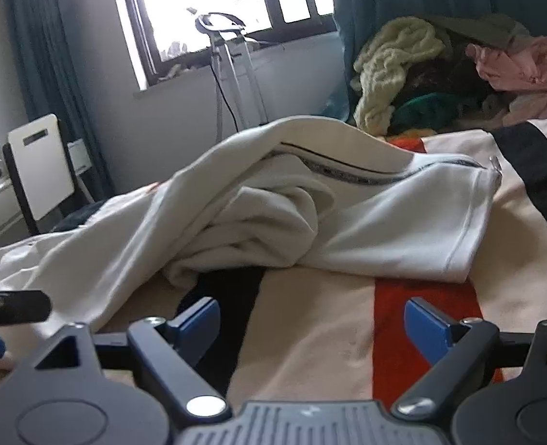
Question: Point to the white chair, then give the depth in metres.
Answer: column 41, row 165, 1.26m

